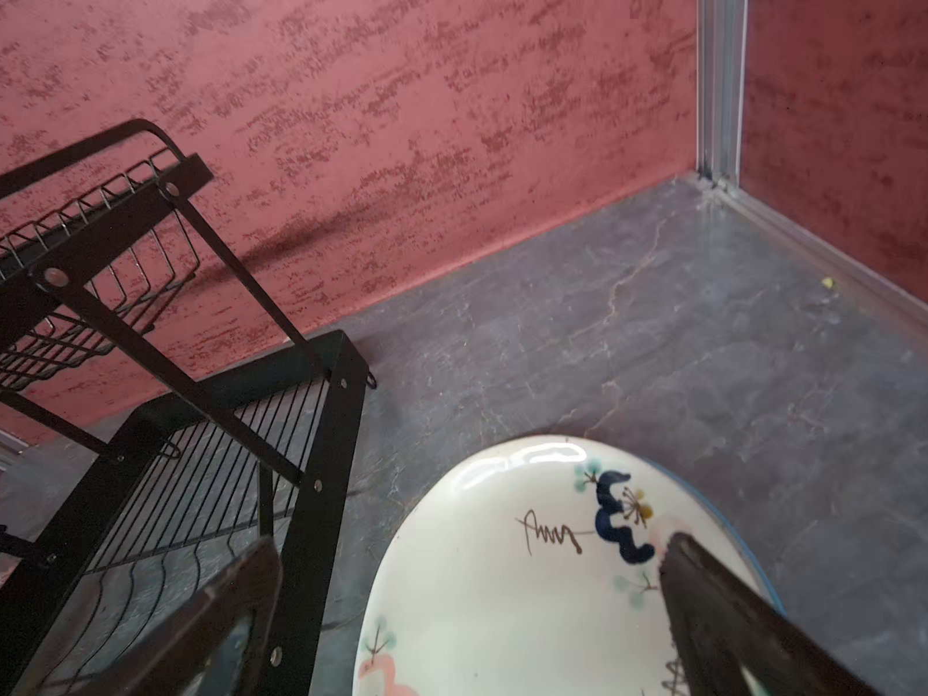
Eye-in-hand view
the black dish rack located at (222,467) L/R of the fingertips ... Left
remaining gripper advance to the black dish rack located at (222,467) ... 0.245 meters
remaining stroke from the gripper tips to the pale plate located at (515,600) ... 0.075 meters
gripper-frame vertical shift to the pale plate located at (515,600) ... 0.139 meters down
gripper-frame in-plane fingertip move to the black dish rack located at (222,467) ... 0.245 meters to the left, 0.205 meters down
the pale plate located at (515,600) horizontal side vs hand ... Right
